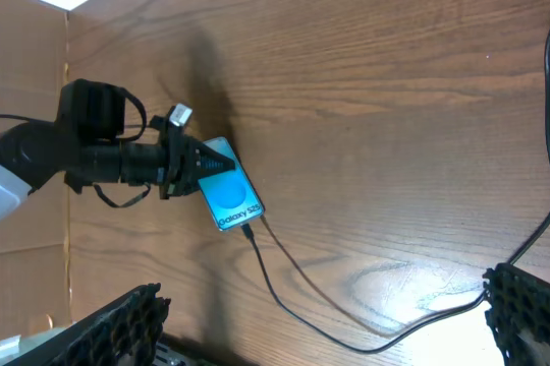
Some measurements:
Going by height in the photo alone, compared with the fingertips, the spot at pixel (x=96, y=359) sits lower.
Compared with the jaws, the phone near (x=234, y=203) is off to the left.
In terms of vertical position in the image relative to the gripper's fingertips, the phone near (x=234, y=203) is further up.
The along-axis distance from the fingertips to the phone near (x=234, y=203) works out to 0.355 m.
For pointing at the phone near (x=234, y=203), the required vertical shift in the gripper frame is down.
